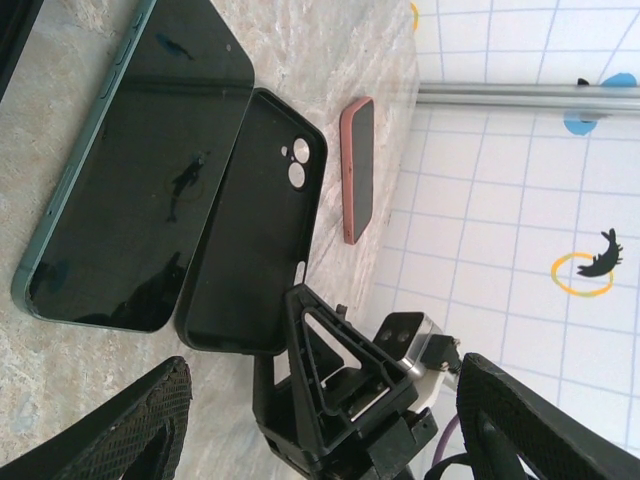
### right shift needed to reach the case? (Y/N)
N

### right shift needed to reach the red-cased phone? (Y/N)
Y

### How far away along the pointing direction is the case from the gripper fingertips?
14.4cm

